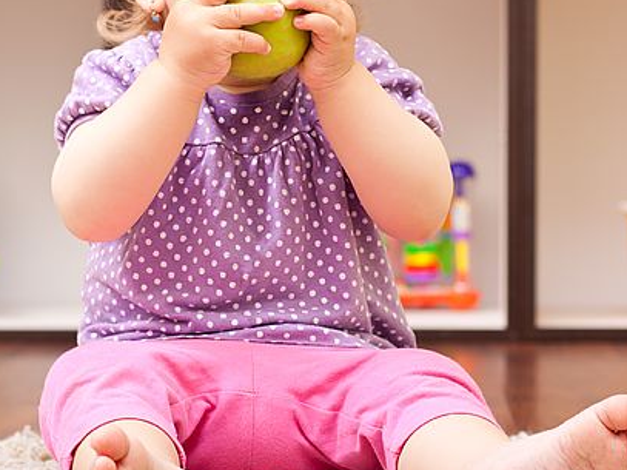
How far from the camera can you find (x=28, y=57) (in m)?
2.39

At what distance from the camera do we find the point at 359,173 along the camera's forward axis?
1.05 m

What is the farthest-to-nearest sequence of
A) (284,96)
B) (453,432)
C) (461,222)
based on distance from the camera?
(461,222)
(284,96)
(453,432)

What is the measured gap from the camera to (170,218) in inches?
43.2

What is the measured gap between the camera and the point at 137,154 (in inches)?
39.4

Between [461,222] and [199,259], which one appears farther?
[461,222]

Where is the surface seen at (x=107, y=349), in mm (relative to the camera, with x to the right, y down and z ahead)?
(-132, 73, 1036)

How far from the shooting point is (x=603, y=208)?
2383 millimetres

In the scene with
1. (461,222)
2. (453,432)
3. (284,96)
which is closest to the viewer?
(453,432)

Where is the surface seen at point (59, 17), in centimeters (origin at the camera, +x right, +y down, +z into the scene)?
(-38, -32, 239)

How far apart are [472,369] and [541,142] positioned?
2.37 ft

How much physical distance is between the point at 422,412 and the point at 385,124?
191mm

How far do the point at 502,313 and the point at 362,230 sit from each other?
936 millimetres

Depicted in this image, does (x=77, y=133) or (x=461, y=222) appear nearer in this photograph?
(x=77, y=133)

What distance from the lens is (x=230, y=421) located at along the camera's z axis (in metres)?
1.02

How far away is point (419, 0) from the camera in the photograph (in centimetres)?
235

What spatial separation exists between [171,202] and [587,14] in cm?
140

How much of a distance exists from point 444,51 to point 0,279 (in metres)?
0.73

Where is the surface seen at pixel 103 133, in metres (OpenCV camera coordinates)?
(-0.13, -0.06, 1.01)

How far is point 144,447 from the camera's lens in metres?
0.83

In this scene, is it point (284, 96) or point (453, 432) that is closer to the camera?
point (453, 432)

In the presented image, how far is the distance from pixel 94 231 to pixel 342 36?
21 cm

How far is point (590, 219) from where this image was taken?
2.38 metres
